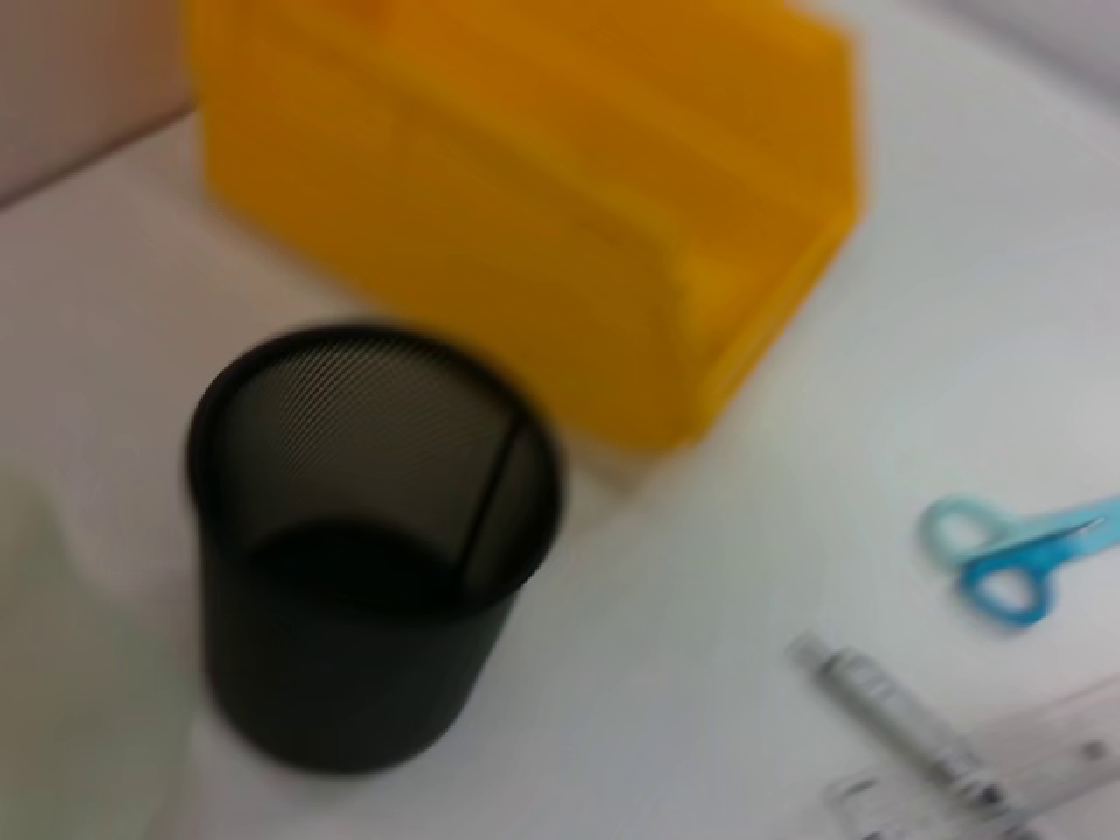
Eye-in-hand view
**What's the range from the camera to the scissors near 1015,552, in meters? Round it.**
0.40 meters.

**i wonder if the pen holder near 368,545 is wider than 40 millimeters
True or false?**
true

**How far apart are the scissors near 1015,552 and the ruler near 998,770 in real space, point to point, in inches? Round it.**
The distance is about 3 inches.

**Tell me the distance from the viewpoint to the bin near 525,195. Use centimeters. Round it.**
Estimated at 31 centimeters.

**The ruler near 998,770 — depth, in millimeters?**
Approximately 347 millimeters.

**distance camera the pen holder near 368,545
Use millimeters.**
It's roughly 328 millimeters from the lens.

